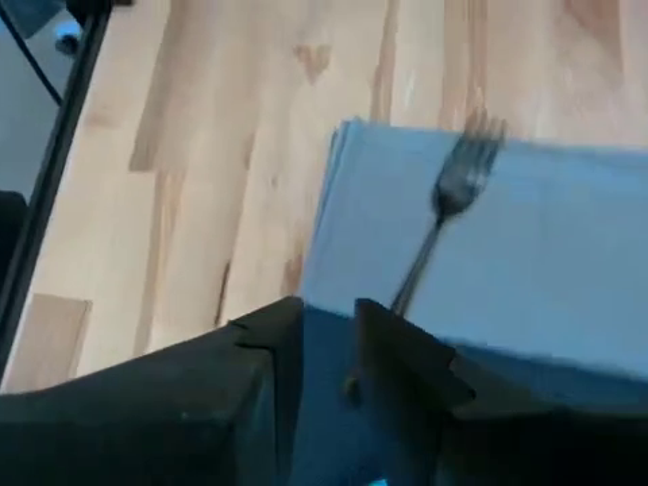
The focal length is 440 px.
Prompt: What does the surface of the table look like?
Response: Light wood planks with darker patches

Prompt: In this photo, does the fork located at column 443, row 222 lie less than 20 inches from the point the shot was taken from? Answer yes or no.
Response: yes

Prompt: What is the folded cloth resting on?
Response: The wooden table

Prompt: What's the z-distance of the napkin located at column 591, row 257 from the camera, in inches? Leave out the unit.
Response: 9.4

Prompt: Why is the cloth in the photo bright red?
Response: The cloth isn't red; it is blue.

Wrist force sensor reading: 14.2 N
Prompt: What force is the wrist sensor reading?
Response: 14.2 N

